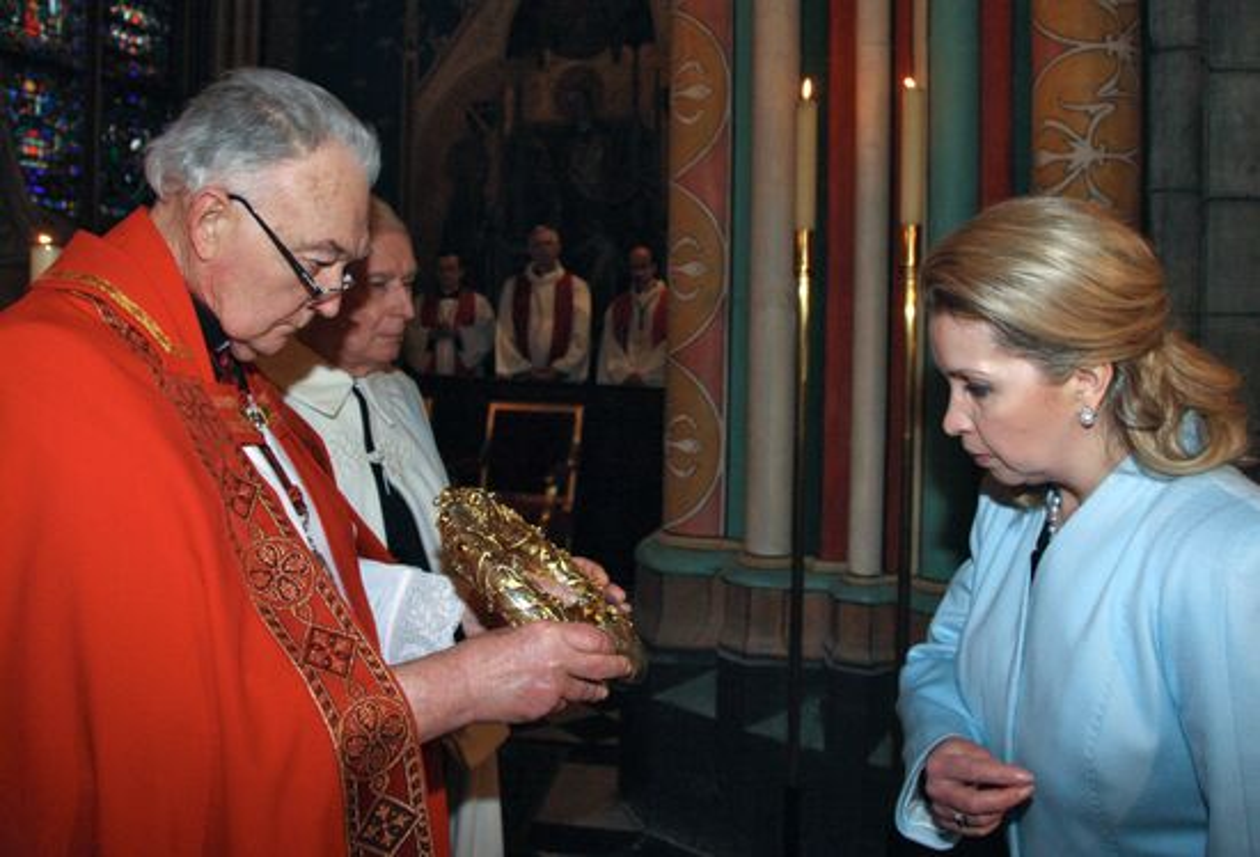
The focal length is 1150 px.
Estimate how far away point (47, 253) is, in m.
1.946
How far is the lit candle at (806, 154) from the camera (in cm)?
296.9
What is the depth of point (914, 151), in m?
2.814
